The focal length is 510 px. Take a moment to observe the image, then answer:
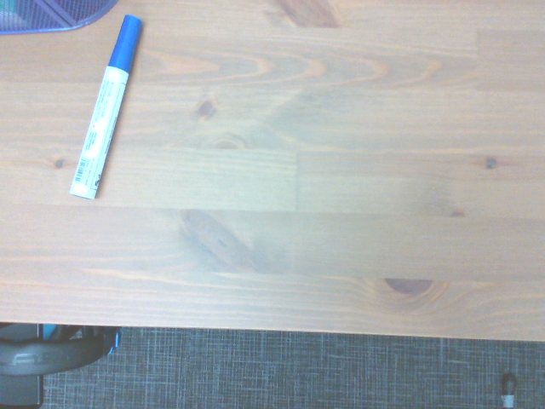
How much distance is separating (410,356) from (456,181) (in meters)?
0.736

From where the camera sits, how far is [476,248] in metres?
0.380

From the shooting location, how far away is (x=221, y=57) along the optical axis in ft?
1.285

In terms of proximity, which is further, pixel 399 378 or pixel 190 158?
pixel 399 378

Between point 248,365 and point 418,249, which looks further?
point 248,365

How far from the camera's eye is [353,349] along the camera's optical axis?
1.034 meters

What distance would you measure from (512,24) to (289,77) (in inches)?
6.68

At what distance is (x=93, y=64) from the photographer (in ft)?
1.290

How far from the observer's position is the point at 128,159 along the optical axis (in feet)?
1.281

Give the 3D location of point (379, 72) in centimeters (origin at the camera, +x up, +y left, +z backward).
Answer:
(9.6, -7.9, -38.9)

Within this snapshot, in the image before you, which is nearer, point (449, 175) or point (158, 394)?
point (449, 175)

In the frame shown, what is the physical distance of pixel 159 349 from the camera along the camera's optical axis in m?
1.048

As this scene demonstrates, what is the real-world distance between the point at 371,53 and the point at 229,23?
0.109 m

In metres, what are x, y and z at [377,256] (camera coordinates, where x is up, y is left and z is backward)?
(-0.042, -0.077, -0.382)

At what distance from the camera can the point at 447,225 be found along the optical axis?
0.381 meters

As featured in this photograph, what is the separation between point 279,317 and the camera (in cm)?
38.2

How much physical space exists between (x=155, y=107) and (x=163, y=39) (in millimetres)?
52

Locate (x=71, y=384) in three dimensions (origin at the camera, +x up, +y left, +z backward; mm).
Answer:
(-372, 408, -1050)

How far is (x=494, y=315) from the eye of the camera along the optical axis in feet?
1.235

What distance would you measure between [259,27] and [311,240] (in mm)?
166

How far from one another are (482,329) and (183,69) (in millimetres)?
291
